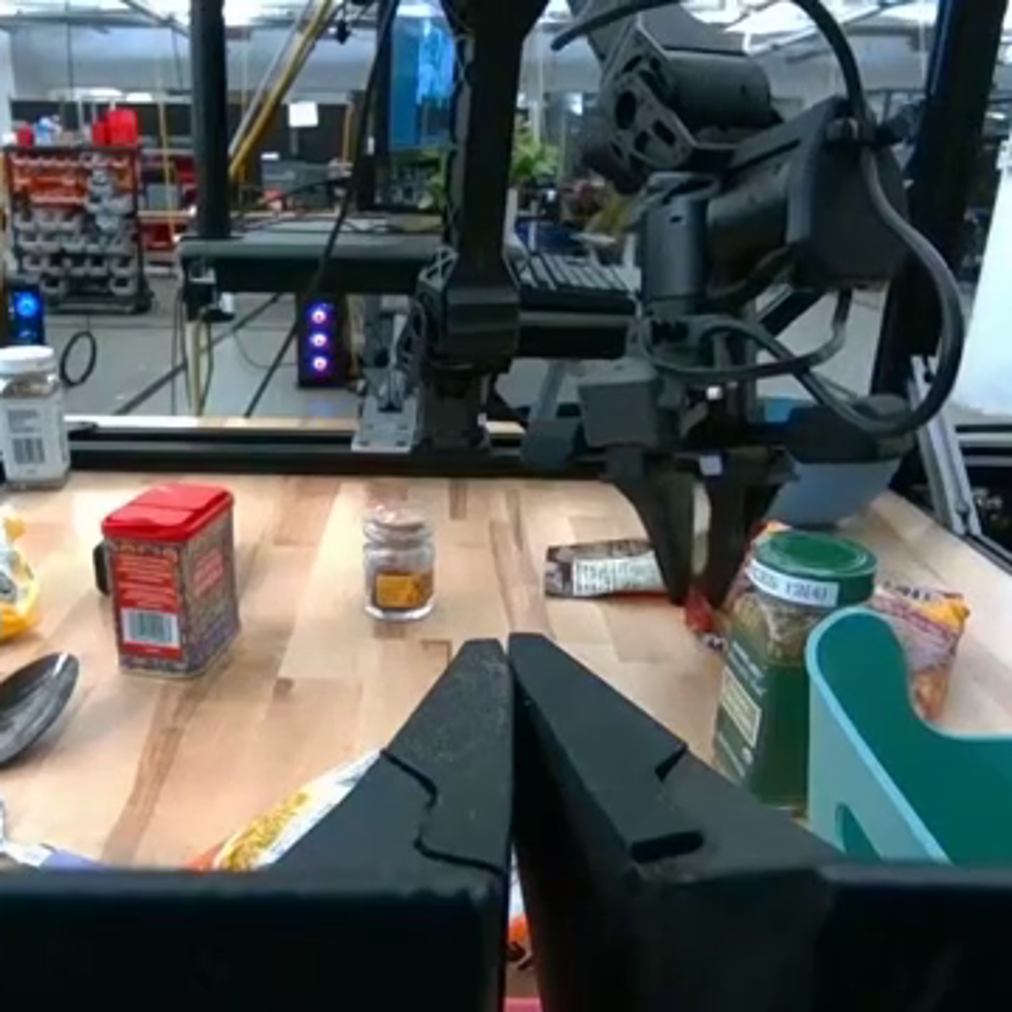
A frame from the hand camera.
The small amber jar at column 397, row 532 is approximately 1.6 inches in width.
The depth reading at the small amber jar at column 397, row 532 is 19.9 inches.
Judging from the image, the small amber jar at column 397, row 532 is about 2.5 inches long.
